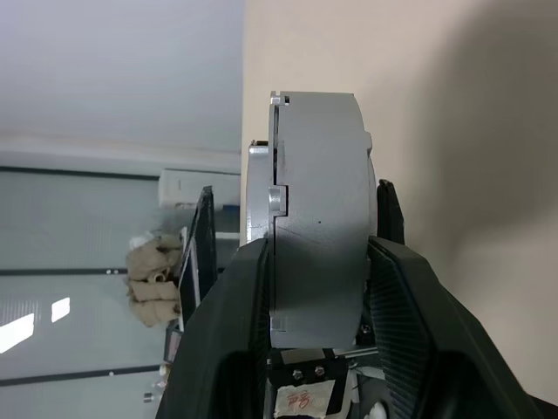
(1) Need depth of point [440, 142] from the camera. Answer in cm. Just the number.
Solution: 17.7
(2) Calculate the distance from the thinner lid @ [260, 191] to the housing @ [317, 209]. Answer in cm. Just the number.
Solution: 1.8
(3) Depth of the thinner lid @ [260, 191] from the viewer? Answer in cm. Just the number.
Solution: 10.0
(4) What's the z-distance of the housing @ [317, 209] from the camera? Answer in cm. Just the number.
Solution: 9.1
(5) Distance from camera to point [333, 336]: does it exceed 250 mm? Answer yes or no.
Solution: no
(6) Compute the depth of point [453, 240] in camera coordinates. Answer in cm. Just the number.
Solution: 16.8
